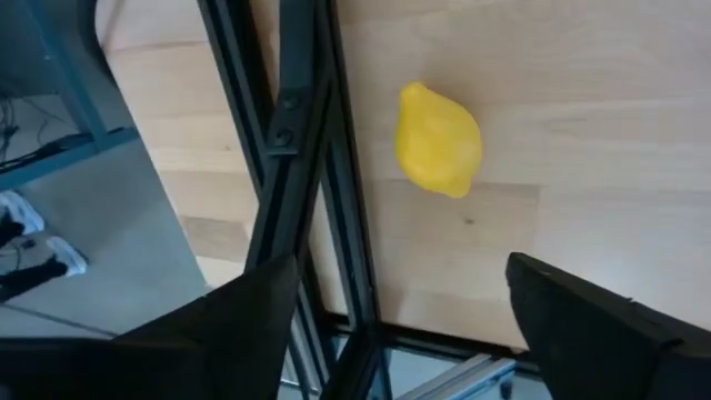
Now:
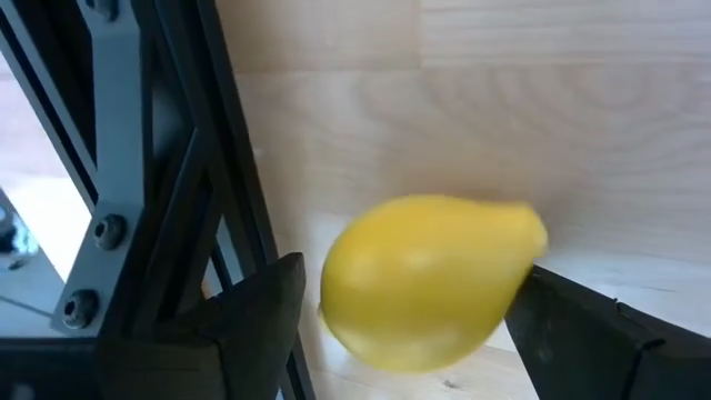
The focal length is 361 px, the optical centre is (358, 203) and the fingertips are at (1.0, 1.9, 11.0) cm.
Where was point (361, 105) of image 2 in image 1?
[414, 34]
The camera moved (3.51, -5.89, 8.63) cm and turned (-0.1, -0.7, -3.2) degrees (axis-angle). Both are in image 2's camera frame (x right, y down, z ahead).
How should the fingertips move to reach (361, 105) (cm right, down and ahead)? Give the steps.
In image 1: (414, 34)
Lens distortion: small
Without the rotation = (414, 34) rotated by (0.1, 0.7, 3.2) degrees = (428, 36)
Disparity in y = 36 − 105 = -69 px
Pixels from centre = 36 − 203 = -167 px
Depth = (focal length × move down − pixels from centre × move ahead) / disparity = (361 × (-5.89) − (-167) × 8.63) / (-69) = (-2126.29 − (-1441.21)) / (-69) = -685.08 / (-69) = 9.9 cm
Right of the camera = (x − centre x) × depth / focal length = (361 − 358) × 9.9 / 361 = 0.1 cm
Down from the camera = (y − centre y) × depth / focal length = (105 − 203) × 9.9 / 361 = -2.7 cm
Offset = (right, down, depth) − fingertips = (0.1, -2.7, 9.9) − (1.0, 1.9, 11.0) = (-0.9, -4.6, -1.1) cm
Between the fingers? no
